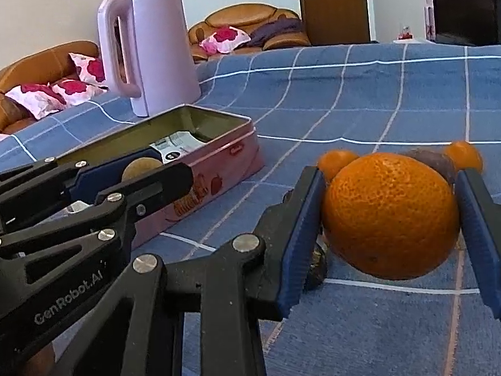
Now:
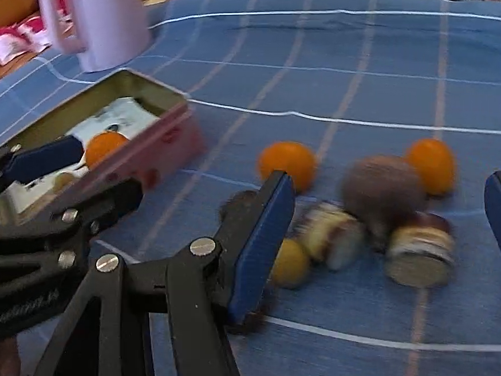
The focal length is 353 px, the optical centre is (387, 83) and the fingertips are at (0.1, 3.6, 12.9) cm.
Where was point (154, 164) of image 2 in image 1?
[219, 172]
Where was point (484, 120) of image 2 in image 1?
out of view
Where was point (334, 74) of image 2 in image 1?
[375, 113]
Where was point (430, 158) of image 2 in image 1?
[462, 155]
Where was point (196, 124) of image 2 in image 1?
[257, 144]
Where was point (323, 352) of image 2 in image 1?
[366, 325]
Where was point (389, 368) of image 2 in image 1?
[431, 336]
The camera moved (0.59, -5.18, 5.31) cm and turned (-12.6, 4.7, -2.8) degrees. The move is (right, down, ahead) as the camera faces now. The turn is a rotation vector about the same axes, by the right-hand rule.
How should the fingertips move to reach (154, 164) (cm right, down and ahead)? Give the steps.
In image 1: (219, 172)
Lens distortion: too large to triangulate
Estimated depth ≈ 21.8 cm
Right of the camera ≈ -17.6 cm
Down from the camera ≈ 6.0 cm
From the fingertips = (right, down, depth) − fingertips = (-17.6, 6.0, 21.8) − (0.1, 3.6, 12.9) = (-17.7, 2.4, 8.9) cm
Between the fingers? no
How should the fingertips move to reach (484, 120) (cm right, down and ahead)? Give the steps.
In image 1: out of view, so can't triangulate
Estimated depth ≈ 30.4 cm
Right of the camera ≈ 8.6 cm
Down from the camera ≈ 3.3 cm
From the fingertips = (right, down, depth) − fingertips = (8.6, 3.3, 30.4) − (0.1, 3.6, 12.9) = (8.5, -0.3, 17.5) cm
Between the fingers? no
